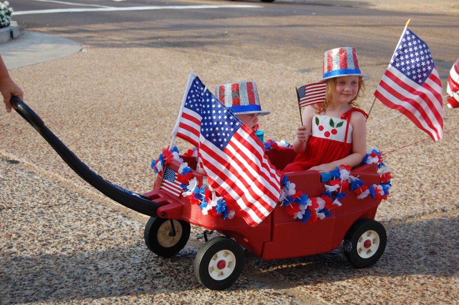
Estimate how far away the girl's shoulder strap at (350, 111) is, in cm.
336.7
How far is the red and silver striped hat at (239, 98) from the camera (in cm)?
301.6
